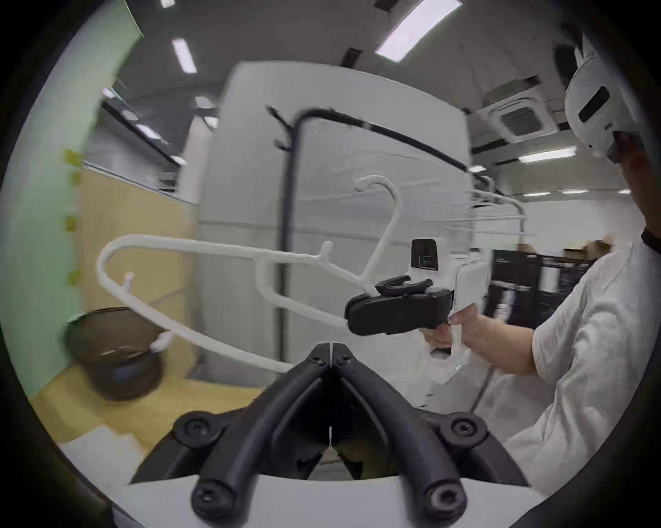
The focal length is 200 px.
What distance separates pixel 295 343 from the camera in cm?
74.9

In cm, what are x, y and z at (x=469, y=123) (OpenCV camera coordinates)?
(313.1, -320.7, 290.8)

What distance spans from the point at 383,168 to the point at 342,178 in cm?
17.6

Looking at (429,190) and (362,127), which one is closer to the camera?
(362,127)

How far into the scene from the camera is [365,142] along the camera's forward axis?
67.3 centimetres

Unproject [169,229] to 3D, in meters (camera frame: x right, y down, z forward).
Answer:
(-1.085, -0.238, 1.010)

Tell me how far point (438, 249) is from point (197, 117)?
4.769m

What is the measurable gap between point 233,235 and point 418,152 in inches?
32.63

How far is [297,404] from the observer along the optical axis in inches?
2.49

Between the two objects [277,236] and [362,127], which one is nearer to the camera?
[362,127]

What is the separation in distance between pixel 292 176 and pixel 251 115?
0.532 m

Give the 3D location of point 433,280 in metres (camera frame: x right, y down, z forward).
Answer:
(0.113, 0.017, 0.197)

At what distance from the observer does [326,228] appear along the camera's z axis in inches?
27.45

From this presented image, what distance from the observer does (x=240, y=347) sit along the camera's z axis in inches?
28.65

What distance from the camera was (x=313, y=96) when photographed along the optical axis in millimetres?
619

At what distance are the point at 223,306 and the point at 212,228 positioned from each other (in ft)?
1.016

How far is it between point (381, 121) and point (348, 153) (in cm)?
23.5

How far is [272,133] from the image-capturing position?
2.050 ft

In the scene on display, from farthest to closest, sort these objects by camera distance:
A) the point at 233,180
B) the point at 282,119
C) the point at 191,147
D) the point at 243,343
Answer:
the point at 191,147 > the point at 243,343 > the point at 233,180 > the point at 282,119

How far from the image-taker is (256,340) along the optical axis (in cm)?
73.0

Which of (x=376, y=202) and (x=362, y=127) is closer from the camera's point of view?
(x=362, y=127)

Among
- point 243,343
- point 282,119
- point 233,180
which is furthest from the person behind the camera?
point 243,343

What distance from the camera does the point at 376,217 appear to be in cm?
71.3
